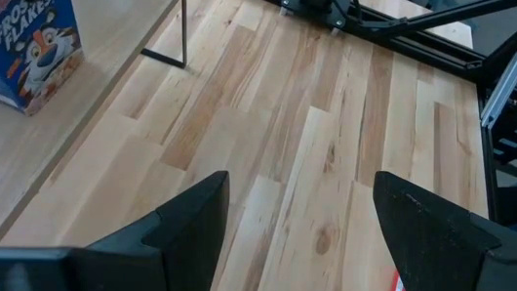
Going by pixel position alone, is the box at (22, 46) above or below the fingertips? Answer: Above.
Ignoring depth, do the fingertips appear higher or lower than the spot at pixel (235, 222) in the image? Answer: Higher.
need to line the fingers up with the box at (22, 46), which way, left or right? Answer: Left.
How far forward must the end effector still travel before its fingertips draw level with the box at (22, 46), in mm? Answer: 126 millimetres.
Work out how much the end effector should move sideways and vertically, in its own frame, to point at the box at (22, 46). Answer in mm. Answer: Left by 187 millimetres, then up by 37 millimetres.
